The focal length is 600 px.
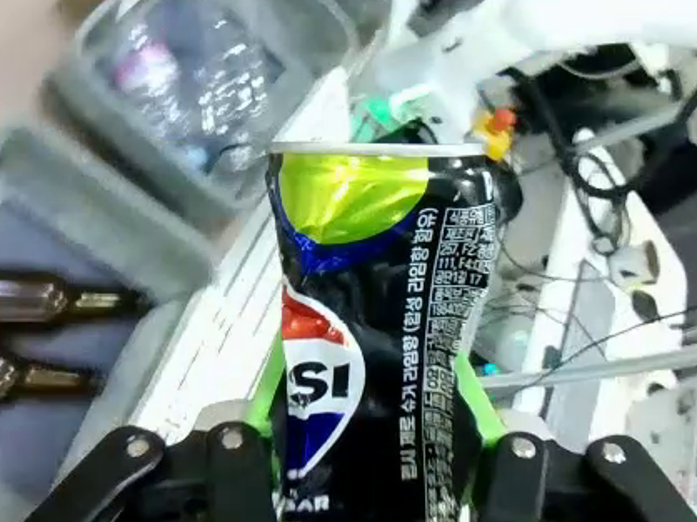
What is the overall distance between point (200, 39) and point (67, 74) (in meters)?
0.173

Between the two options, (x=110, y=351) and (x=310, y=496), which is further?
(x=110, y=351)

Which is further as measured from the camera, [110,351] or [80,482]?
[110,351]

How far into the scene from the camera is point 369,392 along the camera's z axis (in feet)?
0.410

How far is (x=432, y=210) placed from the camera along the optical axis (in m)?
0.112

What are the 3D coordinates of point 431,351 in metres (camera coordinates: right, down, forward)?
(0.017, 0.019, 0.122)

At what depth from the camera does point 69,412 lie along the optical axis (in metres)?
0.482

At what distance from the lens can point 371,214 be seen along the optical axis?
11.3 centimetres

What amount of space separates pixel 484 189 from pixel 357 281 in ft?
0.099

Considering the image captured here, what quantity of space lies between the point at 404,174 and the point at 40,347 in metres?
0.469

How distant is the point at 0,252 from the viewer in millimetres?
462

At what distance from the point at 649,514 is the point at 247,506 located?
71 millimetres

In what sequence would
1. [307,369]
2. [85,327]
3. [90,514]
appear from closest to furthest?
1. [90,514]
2. [307,369]
3. [85,327]

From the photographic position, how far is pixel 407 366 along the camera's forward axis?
12.3cm

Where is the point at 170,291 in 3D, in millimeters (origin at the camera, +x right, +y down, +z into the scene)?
(-167, 29, 548)

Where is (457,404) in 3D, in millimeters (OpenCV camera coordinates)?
(24, 31, 126)

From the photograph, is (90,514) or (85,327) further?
(85,327)

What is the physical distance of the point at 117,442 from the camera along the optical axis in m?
0.108

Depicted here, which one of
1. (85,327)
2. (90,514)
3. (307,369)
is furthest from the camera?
(85,327)

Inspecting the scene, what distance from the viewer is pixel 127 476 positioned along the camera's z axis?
0.100m

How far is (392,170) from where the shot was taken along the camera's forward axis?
0.111 m

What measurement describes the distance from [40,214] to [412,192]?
0.471 metres

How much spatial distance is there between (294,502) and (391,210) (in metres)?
0.071
